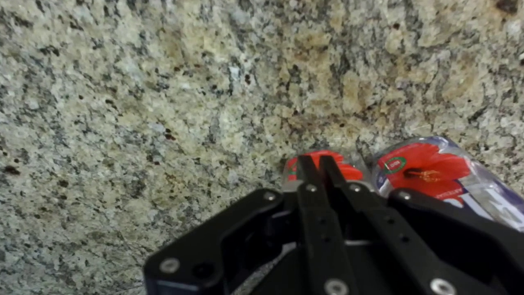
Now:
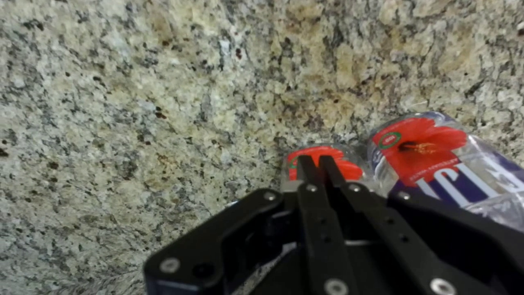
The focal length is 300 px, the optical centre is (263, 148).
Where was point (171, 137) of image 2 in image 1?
[179, 157]
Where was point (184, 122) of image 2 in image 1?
[193, 144]
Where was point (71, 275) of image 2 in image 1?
[77, 290]
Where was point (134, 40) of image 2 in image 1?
[146, 66]
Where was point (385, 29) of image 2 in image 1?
[390, 58]
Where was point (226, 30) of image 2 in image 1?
[236, 57]
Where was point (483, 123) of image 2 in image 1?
[486, 148]
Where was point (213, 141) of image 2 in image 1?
[220, 162]
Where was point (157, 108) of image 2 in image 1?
[167, 130]
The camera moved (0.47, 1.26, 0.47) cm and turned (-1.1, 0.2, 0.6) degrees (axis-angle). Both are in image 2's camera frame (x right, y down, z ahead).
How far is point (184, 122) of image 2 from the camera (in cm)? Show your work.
In image 1: (193, 144)
Lens distortion: small
With the camera's turn undone = (193, 144) rotated by (1.1, -0.2, -0.6) degrees = (192, 139)
Disparity in y = 139 - 122 = 17 px
Pixels from centre = 139 - 148 = -9 px
Depth = (focal length * move down - pixels from centre * move ahead) / disparity = (300 * 1.26 - (-9) * 0.47) / 17 = (378 - (-4.23)) / 17 = 382.23 / 17 = 22.5 cm
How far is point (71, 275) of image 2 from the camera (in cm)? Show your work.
In image 1: (77, 290)
Lens distortion: small
With the camera's turn undone = (77, 290) rotated by (1.1, -0.2, -0.6) degrees = (79, 285)
Disparity in y = 285 - 275 = 10 px
Pixels from centre = 285 - 148 = 137 px
Depth = (focal length * move down - pixels from centre * move ahead) / disparity = (300 * 1.26 - 137 * 0.47) / 10 = (378 - 64.39) / 10 = 313.61 / 10 = 31.4 cm
